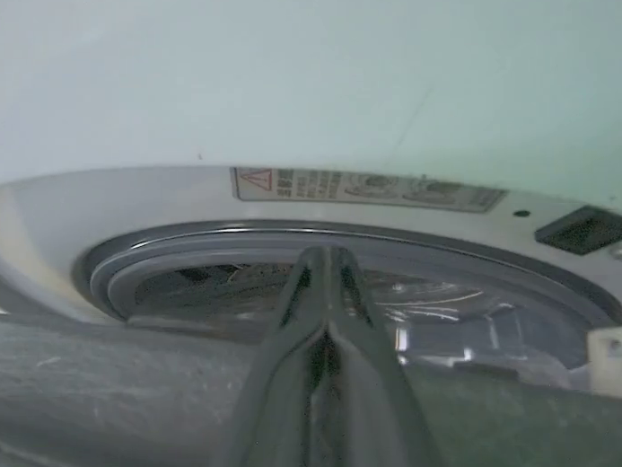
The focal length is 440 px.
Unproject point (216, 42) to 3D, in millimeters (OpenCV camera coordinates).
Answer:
(-16, -32, 73)

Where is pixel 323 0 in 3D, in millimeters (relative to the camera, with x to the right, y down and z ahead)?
(2, -34, 64)

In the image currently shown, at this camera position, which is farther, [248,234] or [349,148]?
[248,234]

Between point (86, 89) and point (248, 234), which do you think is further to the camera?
point (248, 234)

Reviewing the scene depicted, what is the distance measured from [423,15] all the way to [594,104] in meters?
0.035

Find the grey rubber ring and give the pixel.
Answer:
[151,249]

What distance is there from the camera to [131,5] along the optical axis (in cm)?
6.9

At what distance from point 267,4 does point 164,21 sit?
18 mm

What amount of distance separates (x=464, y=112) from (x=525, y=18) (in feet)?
0.064

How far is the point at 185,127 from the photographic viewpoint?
9.3 centimetres

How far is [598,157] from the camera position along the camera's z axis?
84 millimetres

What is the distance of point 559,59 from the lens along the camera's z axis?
0.219 ft

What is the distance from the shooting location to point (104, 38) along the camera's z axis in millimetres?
75

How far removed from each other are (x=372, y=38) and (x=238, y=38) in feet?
0.071

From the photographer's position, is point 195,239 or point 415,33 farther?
point 195,239

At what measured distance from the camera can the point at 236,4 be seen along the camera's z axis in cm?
6.6

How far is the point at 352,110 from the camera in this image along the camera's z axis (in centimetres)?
8.2

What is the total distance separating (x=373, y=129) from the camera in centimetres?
8.6
